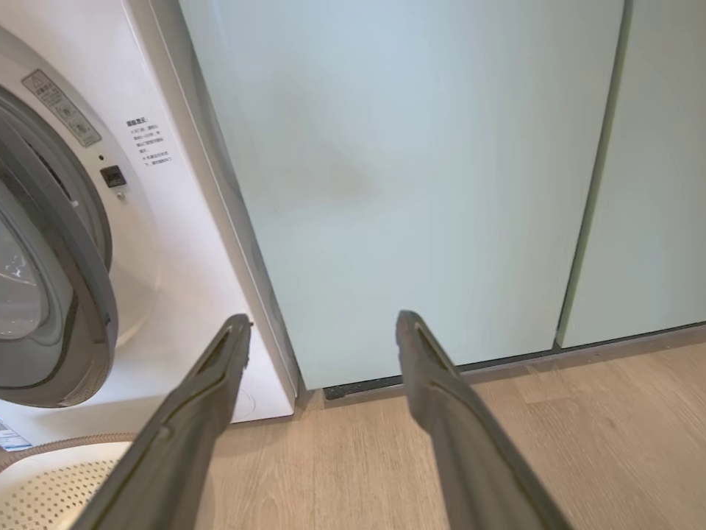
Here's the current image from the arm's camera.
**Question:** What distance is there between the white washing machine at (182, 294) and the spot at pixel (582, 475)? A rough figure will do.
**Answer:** 61 centimetres

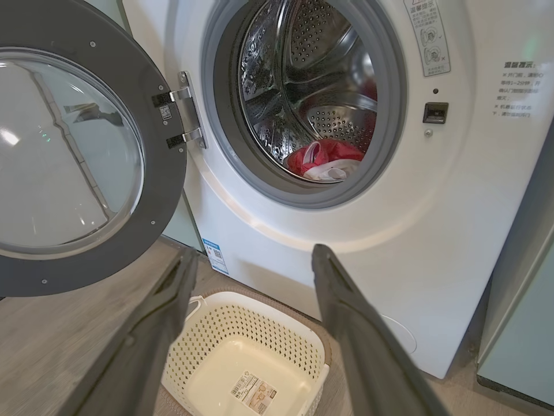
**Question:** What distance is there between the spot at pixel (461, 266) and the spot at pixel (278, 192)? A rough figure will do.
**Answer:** 29 centimetres

